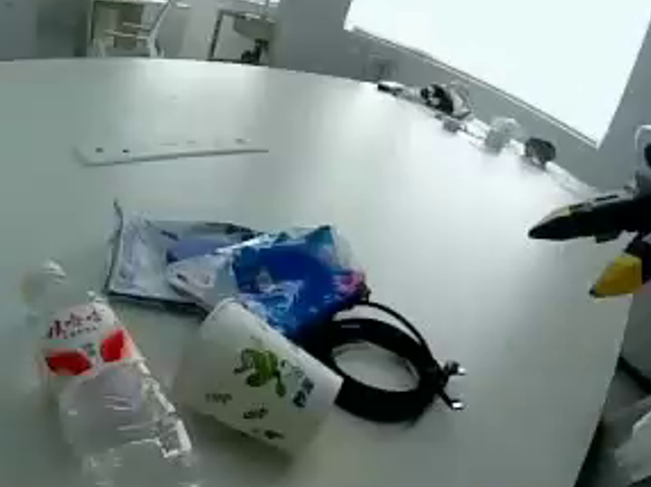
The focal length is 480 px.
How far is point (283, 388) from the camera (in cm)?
25.1
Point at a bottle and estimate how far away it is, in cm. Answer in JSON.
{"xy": [126, 433], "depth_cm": 21.2}
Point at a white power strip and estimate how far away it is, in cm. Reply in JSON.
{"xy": [110, 153], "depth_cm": 55.3}
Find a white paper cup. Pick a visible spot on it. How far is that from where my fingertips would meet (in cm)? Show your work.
Where the fingertips would meet: pixel (255, 484), depth ≈ 12.4 cm
White paper cup: pixel (242, 376), depth ≈ 25.0 cm
Ahead = object depth − fingertip depth = 25.0 − 12.4 = 12.6 cm
Right of the fingertips ≈ -0.9 cm
Down from the fingertips ≈ -1.0 cm
Straight-line distance = √(ahead² + right² + down²) = √(12.6² + (-0.9)² + (-1.0)²) = 12.7 cm
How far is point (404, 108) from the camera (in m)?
1.452
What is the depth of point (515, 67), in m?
2.092
